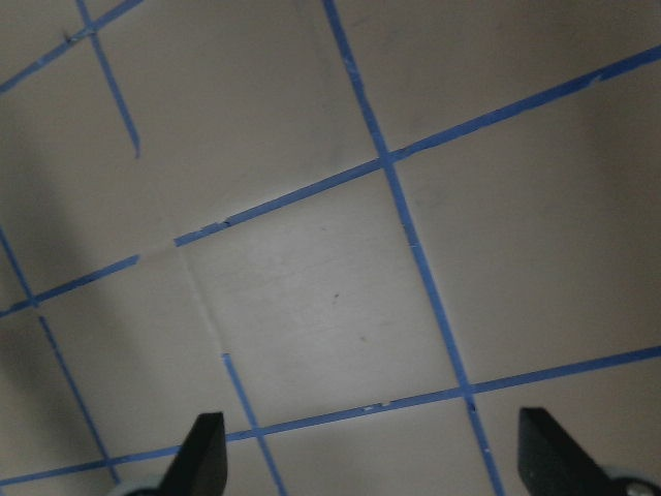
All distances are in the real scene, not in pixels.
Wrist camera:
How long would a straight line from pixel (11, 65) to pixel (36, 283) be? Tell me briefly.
Best guess: 0.260 m.

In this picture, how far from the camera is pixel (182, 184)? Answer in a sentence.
Its depth is about 0.510 m.

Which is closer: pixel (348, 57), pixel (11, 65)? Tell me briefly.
Pixel (348, 57).

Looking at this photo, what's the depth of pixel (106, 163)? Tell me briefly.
0.530 m.

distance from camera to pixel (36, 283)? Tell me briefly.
Close to 0.605 m.

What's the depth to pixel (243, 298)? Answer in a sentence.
It's 0.523 m away.

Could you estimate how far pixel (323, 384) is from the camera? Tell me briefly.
Roughly 0.522 m from the viewpoint.

